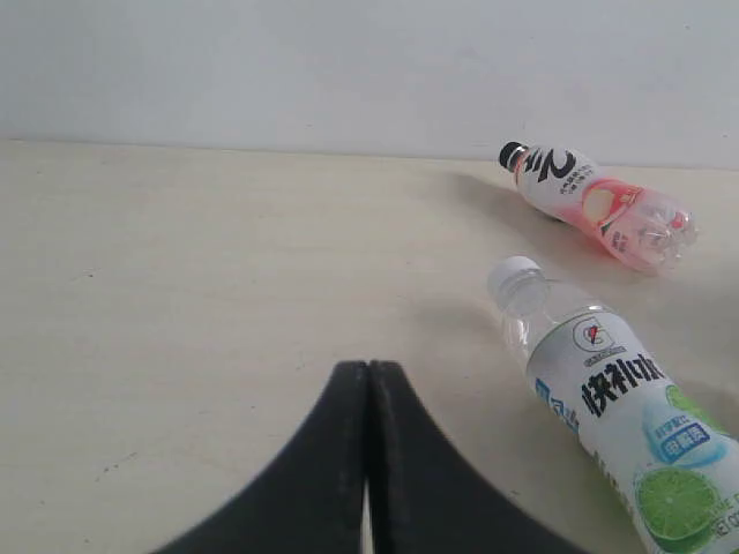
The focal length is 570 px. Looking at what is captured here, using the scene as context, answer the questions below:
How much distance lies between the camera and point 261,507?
6.7 cm

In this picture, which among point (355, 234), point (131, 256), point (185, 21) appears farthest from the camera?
point (185, 21)

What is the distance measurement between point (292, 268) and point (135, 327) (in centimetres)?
12.8

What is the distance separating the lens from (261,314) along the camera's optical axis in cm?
41.4

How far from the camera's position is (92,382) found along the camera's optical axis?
1.147 feet

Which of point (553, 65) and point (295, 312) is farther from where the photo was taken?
point (553, 65)

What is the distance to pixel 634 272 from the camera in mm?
499

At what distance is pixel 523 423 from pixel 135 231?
1.163ft

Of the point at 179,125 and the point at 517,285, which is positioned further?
the point at 179,125

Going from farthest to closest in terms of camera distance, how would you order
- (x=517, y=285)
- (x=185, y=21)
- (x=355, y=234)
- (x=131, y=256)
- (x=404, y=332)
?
(x=185, y=21) → (x=355, y=234) → (x=131, y=256) → (x=404, y=332) → (x=517, y=285)

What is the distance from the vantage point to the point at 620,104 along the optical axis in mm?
661

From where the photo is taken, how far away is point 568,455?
329mm

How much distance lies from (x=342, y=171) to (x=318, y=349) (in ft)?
0.958

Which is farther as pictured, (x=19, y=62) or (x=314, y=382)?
(x=19, y=62)

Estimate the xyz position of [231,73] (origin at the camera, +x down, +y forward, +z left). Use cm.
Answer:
(-19.1, 61.4, 14.6)

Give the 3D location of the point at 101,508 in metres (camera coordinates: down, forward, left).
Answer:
(0.127, 0.283, 0.131)

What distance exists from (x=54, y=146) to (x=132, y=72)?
0.406 ft

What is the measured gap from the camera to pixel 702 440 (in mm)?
240

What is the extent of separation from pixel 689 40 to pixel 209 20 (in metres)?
0.512

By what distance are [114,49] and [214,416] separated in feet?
1.430

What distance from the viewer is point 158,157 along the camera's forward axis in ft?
2.063

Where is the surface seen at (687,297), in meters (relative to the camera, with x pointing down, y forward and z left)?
(0.038, 0.474, -0.264)

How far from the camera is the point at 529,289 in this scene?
1.131ft
